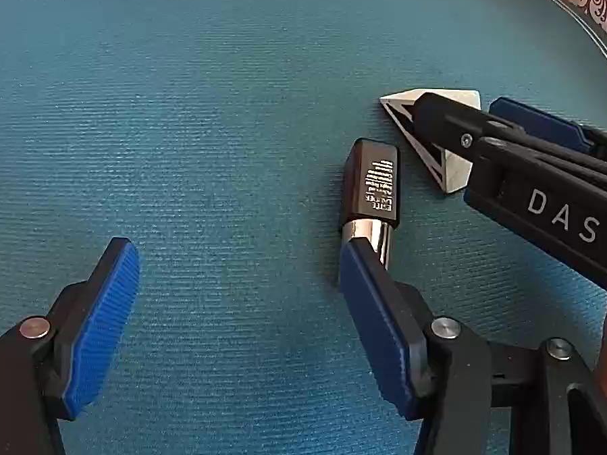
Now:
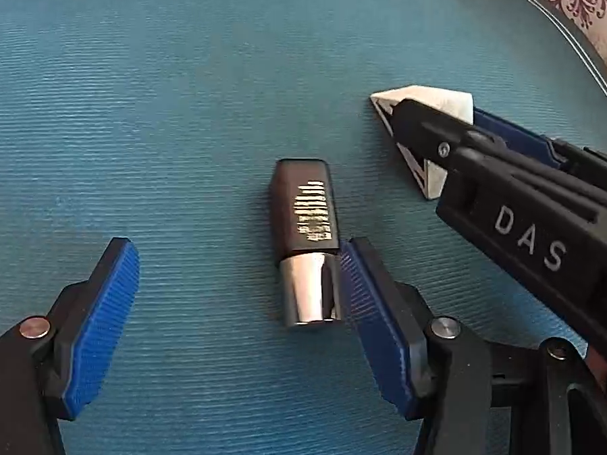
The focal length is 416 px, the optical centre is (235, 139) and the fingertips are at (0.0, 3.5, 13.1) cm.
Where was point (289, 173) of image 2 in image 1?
[364, 150]
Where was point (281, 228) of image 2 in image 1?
[347, 201]
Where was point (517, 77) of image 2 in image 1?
[549, 78]
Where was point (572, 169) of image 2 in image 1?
[598, 152]
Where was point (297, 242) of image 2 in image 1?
[365, 209]
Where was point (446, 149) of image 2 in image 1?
[469, 140]
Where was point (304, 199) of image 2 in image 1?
[374, 173]
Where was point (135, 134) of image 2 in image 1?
[178, 130]
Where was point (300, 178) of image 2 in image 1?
[372, 156]
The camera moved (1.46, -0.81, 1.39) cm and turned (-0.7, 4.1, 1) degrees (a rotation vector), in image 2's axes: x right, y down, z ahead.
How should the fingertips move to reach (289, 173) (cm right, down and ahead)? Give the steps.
Same point in image 1: (364, 150)
Lens distortion: too large to triangulate
Estimated depth ≈ 14.4 cm
Right of the camera = (x − centre x) × depth / focal length = (289 − 235) × 14.4 / 416 = 1.9 cm
Down from the camera = (y − centre y) × depth / focal length = (173 − 139) × 14.4 / 416 = 1.2 cm
From the fingertips = (right, down, depth) − fingertips = (1.9, 1.2, 14.4) − (0.0, 3.5, 13.1) = (1.9, -2.3, 1.3) cm
If I closed now, would that point be between the fingertips? no
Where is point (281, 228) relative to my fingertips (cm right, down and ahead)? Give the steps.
Same point in image 1: (347, 201)
Lens distortion: too large to triangulate
Estimated depth ≈ 13.4 cm
Right of the camera = (x − centre x) × depth / focal length = (281 − 235) × 13.4 / 416 = 1.5 cm
Down from the camera = (y − centre y) × depth / focal length = (228 − 139) × 13.4 / 416 = 2.9 cm
From the fingertips = (right, down, depth) − fingertips = (1.5, 2.9, 13.4) − (0.0, 3.5, 13.1) = (1.5, -0.6, 0.3) cm
If I closed now, would that point be between the fingertips? yes
